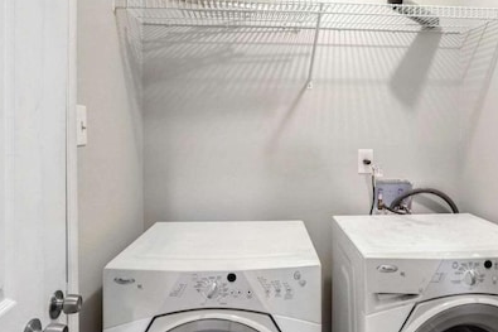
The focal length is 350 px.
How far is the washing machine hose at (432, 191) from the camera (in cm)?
181.5
